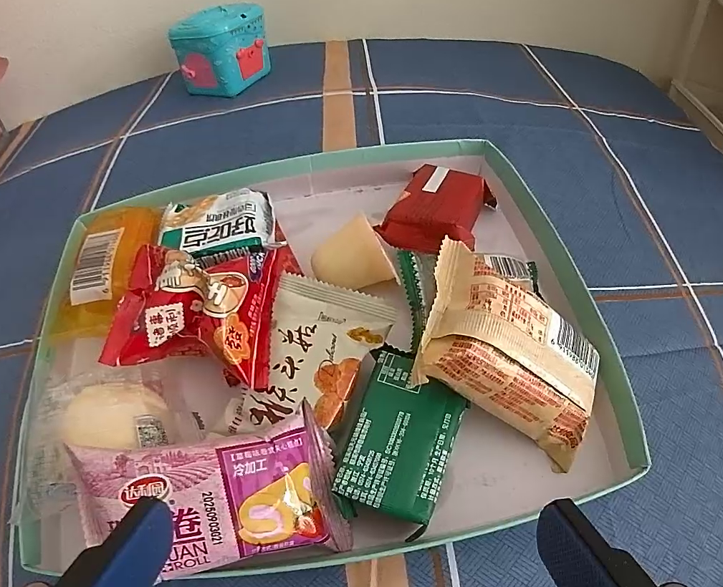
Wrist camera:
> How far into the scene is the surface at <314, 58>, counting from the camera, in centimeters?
I'd say 44.8 cm.
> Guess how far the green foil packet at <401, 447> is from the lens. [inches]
I'd estimate 6.4 in.
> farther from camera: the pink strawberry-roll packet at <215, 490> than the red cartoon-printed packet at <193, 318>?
No
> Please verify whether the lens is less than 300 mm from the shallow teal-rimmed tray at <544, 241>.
Yes
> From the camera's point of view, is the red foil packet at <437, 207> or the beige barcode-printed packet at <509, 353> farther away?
The red foil packet is the more distant one.
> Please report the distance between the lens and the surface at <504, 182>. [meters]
The depth is 0.274 m.
